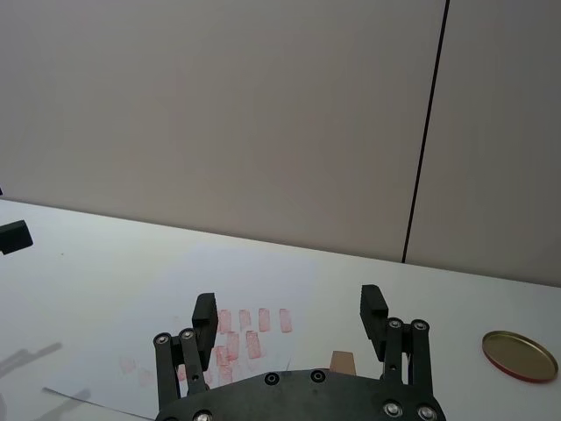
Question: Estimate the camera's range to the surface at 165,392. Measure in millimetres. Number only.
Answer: 113

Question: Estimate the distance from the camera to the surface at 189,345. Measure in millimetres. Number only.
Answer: 132

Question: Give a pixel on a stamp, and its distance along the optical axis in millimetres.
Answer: 342,360, 303 millimetres

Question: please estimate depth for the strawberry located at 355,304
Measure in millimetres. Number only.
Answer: Not in the image

